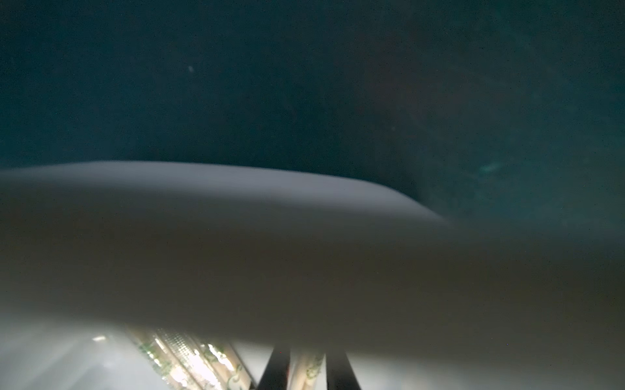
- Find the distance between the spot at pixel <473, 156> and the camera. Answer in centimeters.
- 6.6cm.
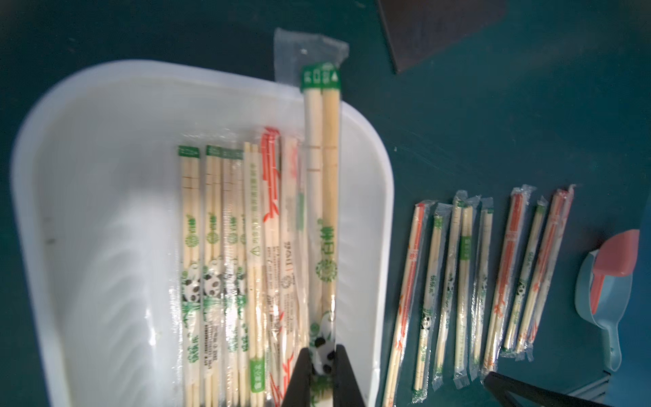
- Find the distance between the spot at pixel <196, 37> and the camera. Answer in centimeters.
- 14.0cm.
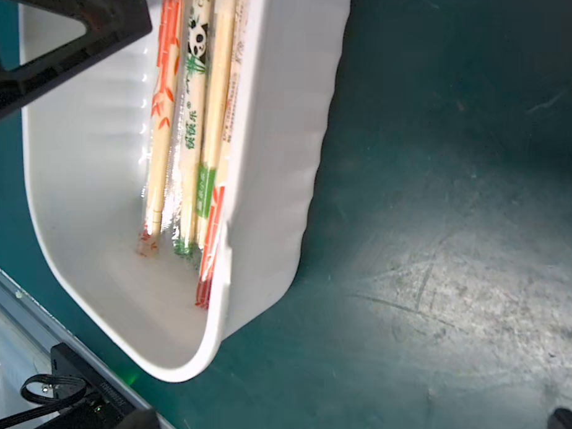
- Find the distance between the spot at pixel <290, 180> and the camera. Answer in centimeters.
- 17.2cm.
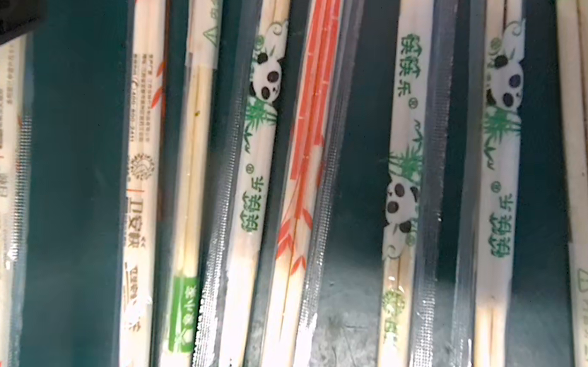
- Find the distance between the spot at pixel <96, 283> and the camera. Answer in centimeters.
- 19.4cm.
